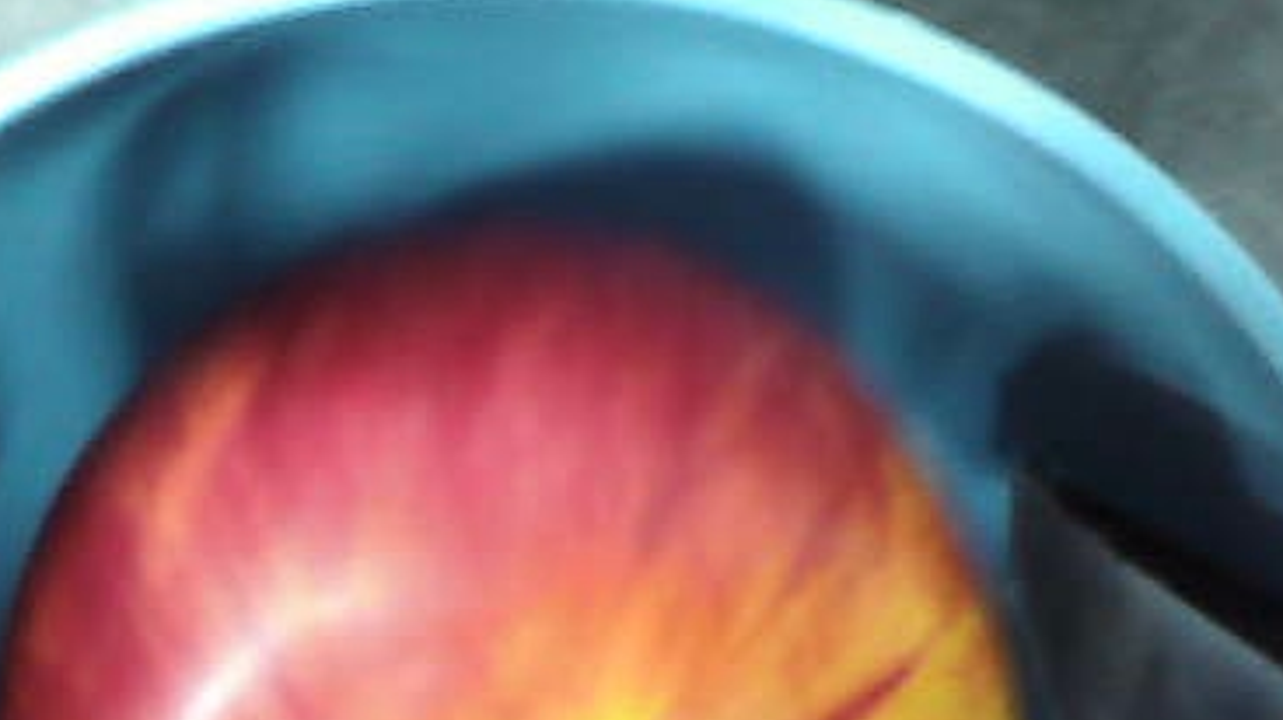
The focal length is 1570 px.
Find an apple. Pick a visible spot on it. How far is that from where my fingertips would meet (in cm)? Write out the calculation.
Where the fingertips would meet: at (508, 516), depth ≈ 13.4 cm
Apple: at (508, 574), depth ≈ 9.1 cm
Ahead = object depth − fingertip depth = 9.1 − 13.4 = -4.3 cm
Right of the fingertips ≈ 0.0 cm
Down from the fingertips ≈ -0.5 cm
Distance = √(ahead² + right² + down²) = √((-4.3)² + 0.0² + (-0.5)²) = 4.3 cm
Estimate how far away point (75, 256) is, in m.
0.13
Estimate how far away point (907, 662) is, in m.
0.10
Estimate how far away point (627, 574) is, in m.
0.09
